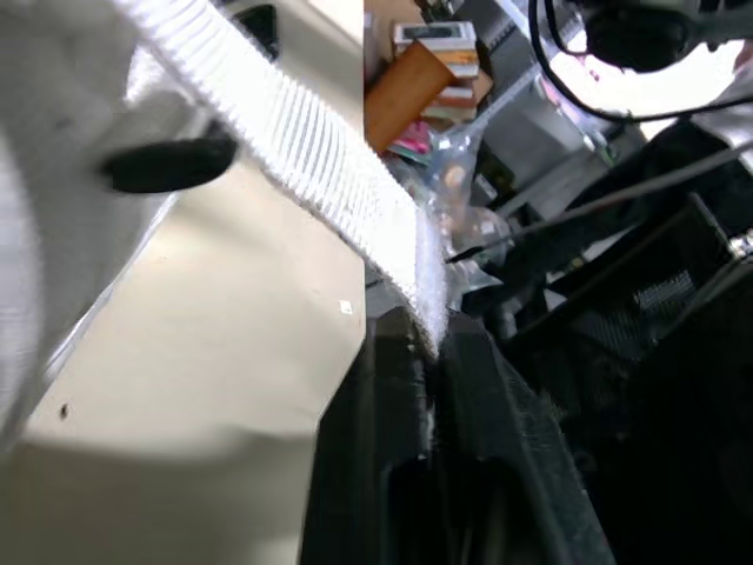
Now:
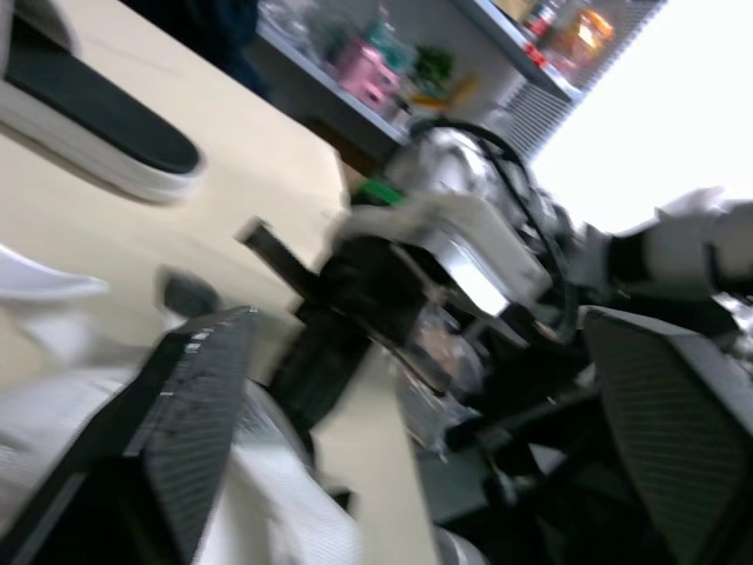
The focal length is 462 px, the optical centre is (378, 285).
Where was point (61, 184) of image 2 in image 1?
out of view
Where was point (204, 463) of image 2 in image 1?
on the gripper
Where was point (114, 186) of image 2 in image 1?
out of view
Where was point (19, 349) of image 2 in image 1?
out of view
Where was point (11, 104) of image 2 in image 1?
out of view
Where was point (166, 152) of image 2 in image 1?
out of view
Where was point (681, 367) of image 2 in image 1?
on the gripper
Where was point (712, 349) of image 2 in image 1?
on the gripper
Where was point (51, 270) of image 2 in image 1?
out of view
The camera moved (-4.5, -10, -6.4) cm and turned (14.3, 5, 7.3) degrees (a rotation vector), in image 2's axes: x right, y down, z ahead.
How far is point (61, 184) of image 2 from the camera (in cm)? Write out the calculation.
Match in image 1: out of view, so can't triangulate
Depth ≈ 25.5 cm
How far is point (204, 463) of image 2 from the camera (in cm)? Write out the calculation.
Match in image 1: it moves with the camera, so can't triangulate
Depth ≈ 7.3 cm
